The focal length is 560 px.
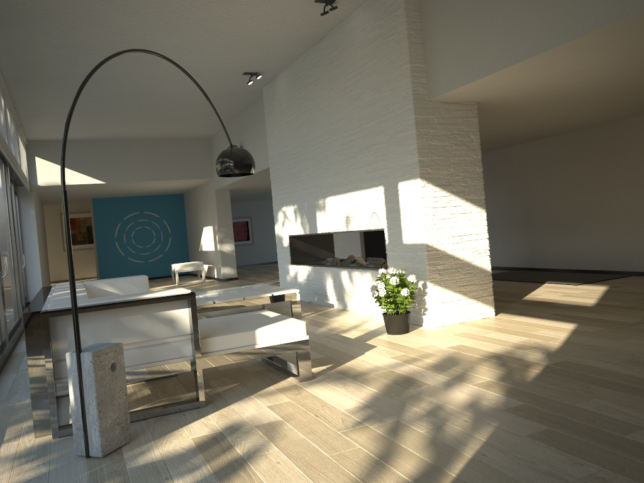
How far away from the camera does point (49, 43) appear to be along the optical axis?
5666mm

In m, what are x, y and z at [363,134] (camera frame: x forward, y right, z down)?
(5.56, 0.42, -1.00)

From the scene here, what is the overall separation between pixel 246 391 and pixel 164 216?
39.6 ft

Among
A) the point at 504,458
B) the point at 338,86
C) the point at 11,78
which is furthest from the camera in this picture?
the point at 11,78

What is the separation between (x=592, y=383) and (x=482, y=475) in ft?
4.10

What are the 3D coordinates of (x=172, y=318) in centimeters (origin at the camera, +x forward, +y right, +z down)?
(313, -84, 47)

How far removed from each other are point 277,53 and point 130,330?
448cm

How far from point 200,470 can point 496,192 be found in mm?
7758

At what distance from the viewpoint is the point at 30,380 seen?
283 cm

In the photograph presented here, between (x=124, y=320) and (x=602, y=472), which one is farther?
(x=124, y=320)

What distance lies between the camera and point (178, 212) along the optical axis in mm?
14893

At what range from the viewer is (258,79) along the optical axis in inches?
301

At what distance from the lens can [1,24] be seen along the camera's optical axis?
16.7 feet

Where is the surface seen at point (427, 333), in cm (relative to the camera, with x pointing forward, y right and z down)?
(457, 87, 81)

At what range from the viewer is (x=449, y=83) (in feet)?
14.9

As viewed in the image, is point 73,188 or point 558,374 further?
point 73,188

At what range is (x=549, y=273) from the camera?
7963mm

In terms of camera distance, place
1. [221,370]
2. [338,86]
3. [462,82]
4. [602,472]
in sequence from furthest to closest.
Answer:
[338,86], [462,82], [221,370], [602,472]

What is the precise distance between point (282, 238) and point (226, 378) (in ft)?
14.2

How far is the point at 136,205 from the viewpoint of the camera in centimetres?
1446

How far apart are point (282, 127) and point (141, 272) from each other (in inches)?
331

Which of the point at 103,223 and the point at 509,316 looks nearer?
the point at 509,316

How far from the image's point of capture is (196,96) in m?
8.27
